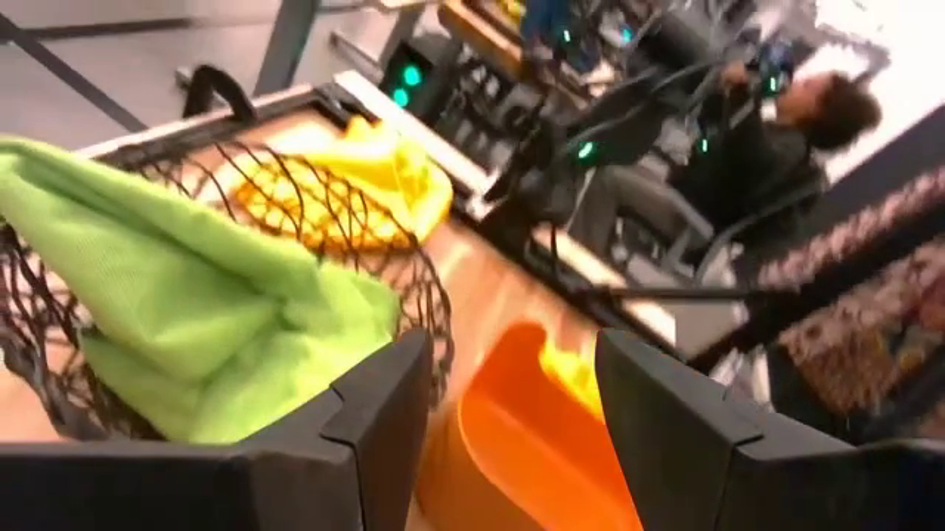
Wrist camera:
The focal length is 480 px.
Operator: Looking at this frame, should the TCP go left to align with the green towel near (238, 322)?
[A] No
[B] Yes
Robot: [B] Yes
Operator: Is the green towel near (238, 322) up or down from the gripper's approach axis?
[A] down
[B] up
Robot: [A] down
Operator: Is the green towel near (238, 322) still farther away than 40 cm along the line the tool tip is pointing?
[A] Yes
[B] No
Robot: [B] No
